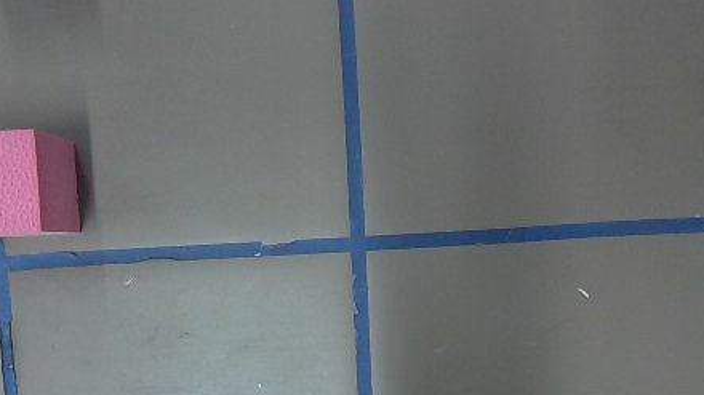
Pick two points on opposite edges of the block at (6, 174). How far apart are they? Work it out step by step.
Real size ≈ 5.9 cm
Endpoints: (4, 132), (9, 236)
Size in pixels = √((9 − 4)² + (236 − 132)²) = 104 px
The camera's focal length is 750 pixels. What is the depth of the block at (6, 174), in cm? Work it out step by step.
Depth = focal length × real size ÷ size in pixels = 750 × 5.9 ÷ 104 = 42.5 cm
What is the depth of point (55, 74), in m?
0.482
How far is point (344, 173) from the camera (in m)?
0.486
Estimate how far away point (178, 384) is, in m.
0.501
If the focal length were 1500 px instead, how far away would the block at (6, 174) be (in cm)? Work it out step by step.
Depth = focal length × real size ÷ size in pixels = 1500 × 5.9 ÷ 104 = 85.1 cm
